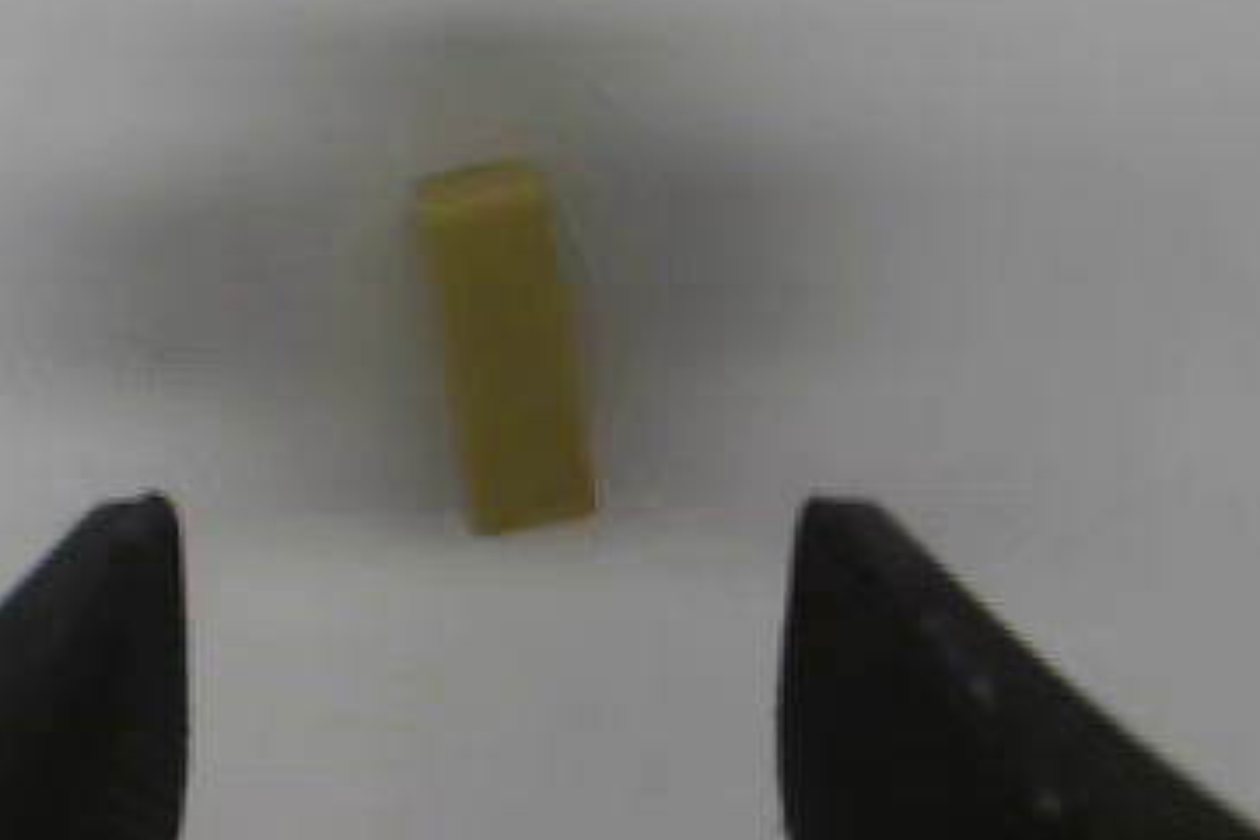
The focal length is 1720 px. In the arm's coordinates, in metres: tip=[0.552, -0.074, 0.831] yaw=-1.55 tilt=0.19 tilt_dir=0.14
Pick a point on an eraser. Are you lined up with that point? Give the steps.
Eraser: pixel (505, 344)
Where the gripper would land: (485, 457)
Error right in the picture ≈ 0.002 m
Error up in the picture ≈ 0.011 m
Picture right, in the arm's axes = (cos(yaw), sin(yaw)) = (cos(-1.55), sin(-1.55)) = (0.021, -1.000)
Picture up, in the arm's axes = (-sin(yaw), cos(yaw)) = (1.000, 0.021)
Move = error right * picture right + error up * picture up = 0.002 * (0.021, -1.000) + 0.011 * (1.000, 0.021) = (0.011, -0.002) m
Target = tip + move = (0.552, -0.074) + (0.011, -0.002) = (0.563, -0.076) m
Length of the move = sqrt(0.011^2 + (-0.002)^2) = 0.011 m
Lined up (within 0.02 m)? 0.011 < 0.02, so yes
